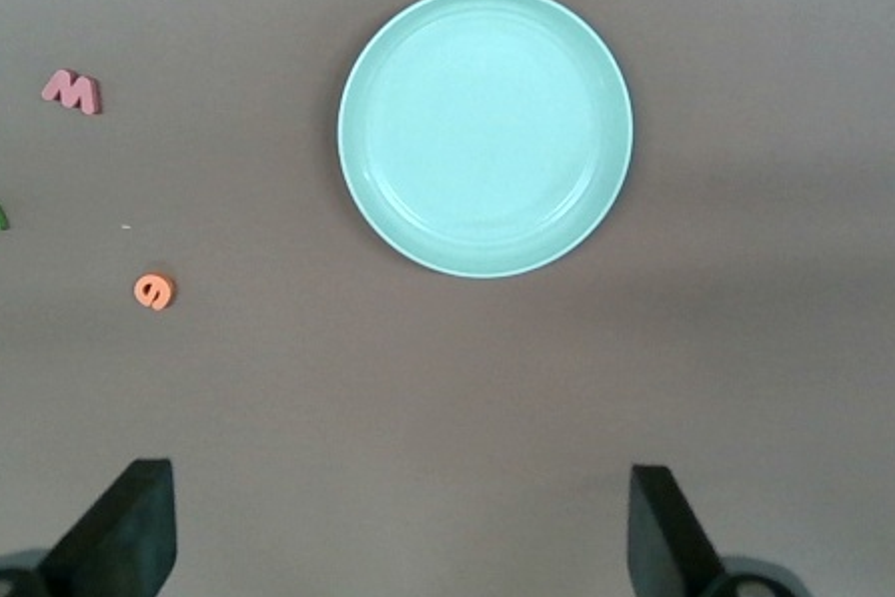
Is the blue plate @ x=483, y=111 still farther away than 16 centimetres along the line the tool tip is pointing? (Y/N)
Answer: Y
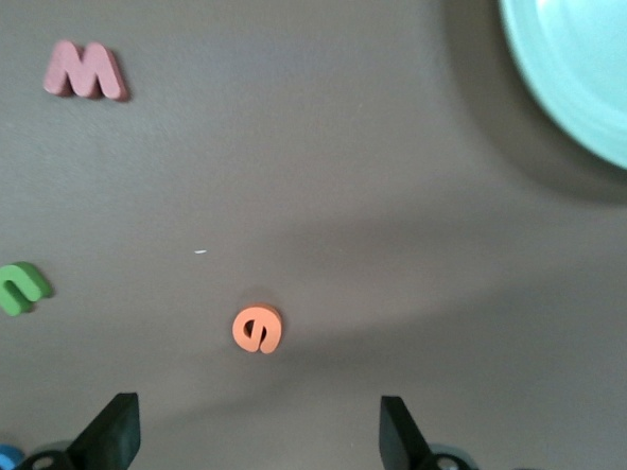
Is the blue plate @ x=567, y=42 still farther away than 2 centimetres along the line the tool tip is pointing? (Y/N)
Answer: Y
